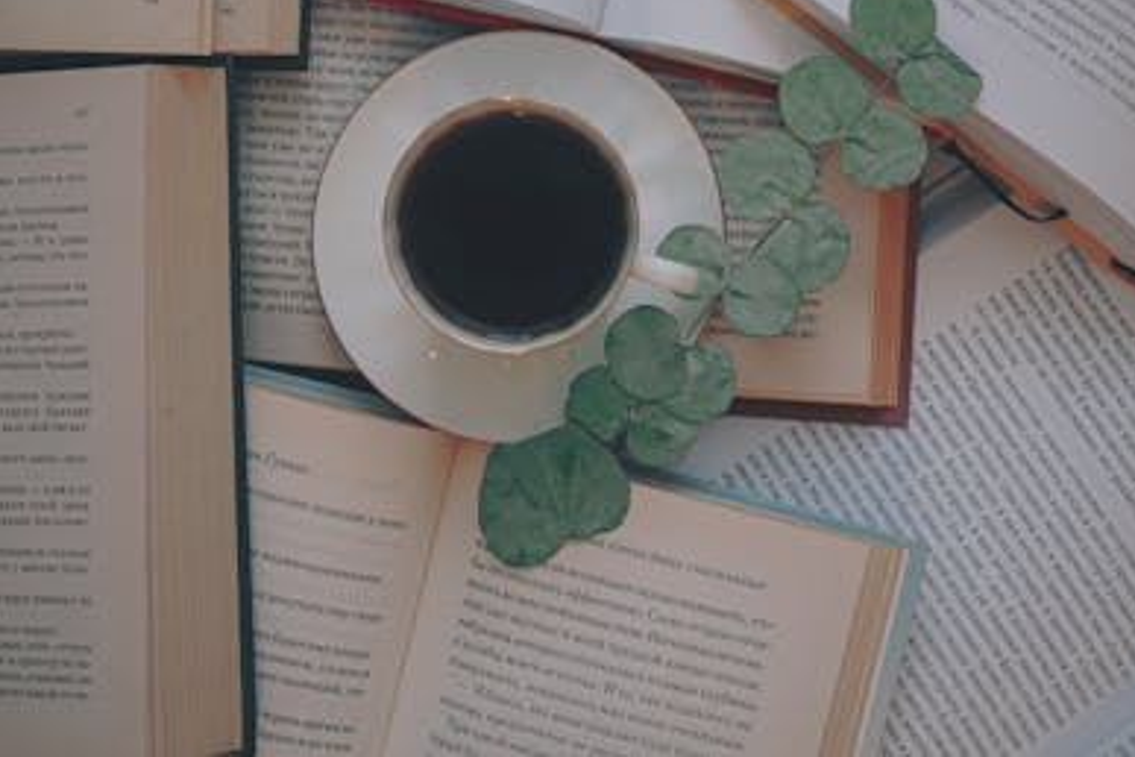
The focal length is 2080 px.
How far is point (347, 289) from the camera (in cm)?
71.7
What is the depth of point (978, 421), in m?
0.750
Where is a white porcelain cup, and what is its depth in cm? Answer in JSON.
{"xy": [514, 227], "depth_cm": 71.8}
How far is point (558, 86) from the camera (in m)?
0.712
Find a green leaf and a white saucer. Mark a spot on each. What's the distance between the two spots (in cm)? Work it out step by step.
Green leaf: at (549, 494), depth ≈ 69.3 cm
White saucer: at (373, 165), depth ≈ 71.8 cm
Offset across the image ≈ 12.5 cm
Depth offset = 71.8 − 69.3 = 2.5 cm
Straight-line distance = √(offset across the image² + depth offset²) = √(12.5² + 2.5²) = 12.7 cm
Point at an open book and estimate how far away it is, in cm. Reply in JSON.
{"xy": [388, 39], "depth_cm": 74.9}
